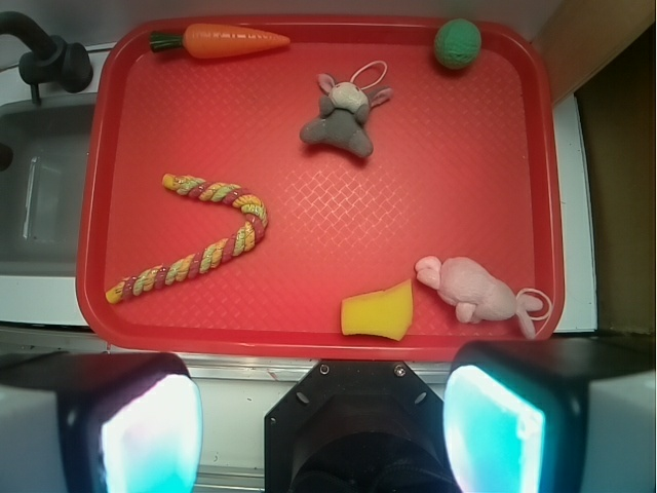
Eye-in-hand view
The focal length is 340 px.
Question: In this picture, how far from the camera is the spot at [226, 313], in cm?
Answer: 29.7 centimeters

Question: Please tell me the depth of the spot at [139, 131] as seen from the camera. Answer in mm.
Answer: 321 millimeters

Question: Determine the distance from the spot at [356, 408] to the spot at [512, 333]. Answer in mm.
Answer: 149 millimeters

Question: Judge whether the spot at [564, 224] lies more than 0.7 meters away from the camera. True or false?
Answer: False

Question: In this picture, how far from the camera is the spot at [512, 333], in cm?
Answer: 27.8 centimeters

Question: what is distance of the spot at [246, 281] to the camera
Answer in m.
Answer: 0.298 meters

